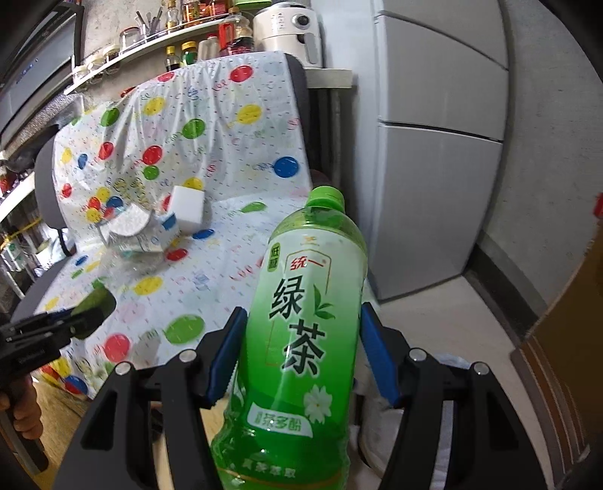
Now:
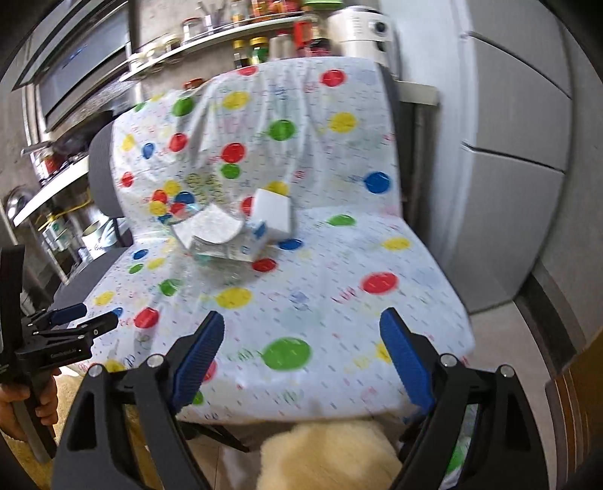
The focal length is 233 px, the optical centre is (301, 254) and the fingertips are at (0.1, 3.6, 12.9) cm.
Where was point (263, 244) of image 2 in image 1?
[173, 235]
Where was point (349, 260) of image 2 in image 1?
[252, 242]
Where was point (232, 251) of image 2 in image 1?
[145, 243]
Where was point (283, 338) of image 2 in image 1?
[183, 316]
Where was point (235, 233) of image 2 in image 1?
[144, 225]
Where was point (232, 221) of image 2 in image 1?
[146, 216]
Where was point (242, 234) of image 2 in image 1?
[151, 226]
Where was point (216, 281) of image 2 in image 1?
[135, 273]
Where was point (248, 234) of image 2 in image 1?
[156, 225]
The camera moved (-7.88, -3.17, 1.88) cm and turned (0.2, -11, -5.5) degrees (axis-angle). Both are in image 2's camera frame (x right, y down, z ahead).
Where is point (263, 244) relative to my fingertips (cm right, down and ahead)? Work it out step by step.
In image 1: (173, 235)
Lens distortion: too large to triangulate
Depth by eye ≈ 35.9 cm
Right of the camera = (x - centre x) * depth / focal length = (263 - 301) * 35.9 / 233 = -5.9 cm
Down from the camera = (y - centre y) * depth / focal length = (244 - 254) * 35.9 / 233 = -1.5 cm
Offset = (right, down, depth) - fingertips = (-5.9, -1.5, 35.9) - (0.1, 3.6, 12.9) = (-6.0, -5.1, 23.0) cm
Is that point where the fingertips would close? no
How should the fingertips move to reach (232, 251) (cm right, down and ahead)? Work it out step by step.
In image 1: (145, 243)
Lens distortion: too large to triangulate
Depth by eye ≈ 32.7 cm
Right of the camera ≈ -9.9 cm
Down from the camera ≈ -0.5 cm
Offset = (right, down, depth) - fingertips = (-9.9, -0.5, 32.7) - (0.1, 3.6, 12.9) = (-10.0, -4.1, 19.8) cm
Is that point where the fingertips would close? no
